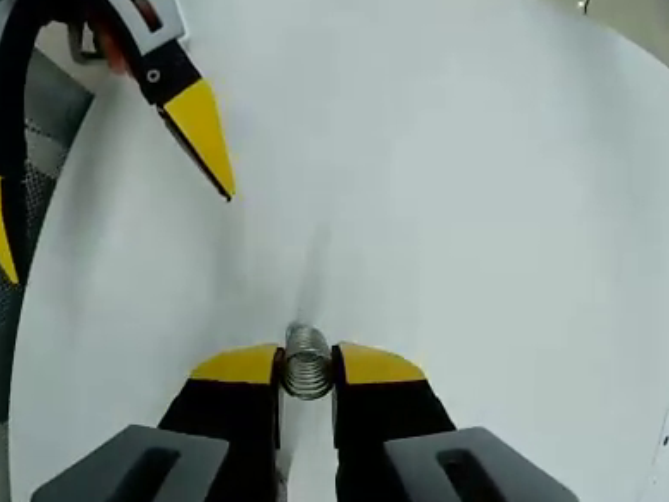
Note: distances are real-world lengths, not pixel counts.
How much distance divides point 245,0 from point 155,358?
0.903 feet

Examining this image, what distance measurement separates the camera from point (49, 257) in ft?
0.61

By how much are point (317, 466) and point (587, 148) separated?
12.53 inches

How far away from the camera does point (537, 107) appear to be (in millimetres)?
256

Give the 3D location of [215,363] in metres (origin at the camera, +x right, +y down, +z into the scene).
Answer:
(-0.033, 0.034, 0.099)

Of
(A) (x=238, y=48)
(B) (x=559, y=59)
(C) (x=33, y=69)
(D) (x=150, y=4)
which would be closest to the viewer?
(D) (x=150, y=4)

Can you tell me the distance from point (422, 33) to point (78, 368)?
35.1cm

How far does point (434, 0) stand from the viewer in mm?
265

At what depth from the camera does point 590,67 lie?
0.927 feet

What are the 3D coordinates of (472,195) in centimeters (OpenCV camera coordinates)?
(9.3, -3.5, 23.1)

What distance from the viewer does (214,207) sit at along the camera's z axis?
0.21 metres

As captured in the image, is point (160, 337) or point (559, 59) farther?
point (559, 59)

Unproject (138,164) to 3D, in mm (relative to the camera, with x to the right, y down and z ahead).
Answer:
(-126, -53, 206)

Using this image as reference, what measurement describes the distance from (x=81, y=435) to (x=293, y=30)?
0.33 metres

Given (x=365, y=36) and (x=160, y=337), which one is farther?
(x=365, y=36)

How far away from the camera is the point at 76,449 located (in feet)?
0.54

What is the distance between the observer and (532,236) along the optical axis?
0.23 meters

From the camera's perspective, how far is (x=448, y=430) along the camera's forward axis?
0.233 feet

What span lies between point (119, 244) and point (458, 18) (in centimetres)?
32.6

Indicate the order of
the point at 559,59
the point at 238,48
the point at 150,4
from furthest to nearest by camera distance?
the point at 559,59, the point at 238,48, the point at 150,4

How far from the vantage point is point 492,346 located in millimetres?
214

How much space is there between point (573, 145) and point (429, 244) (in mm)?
172
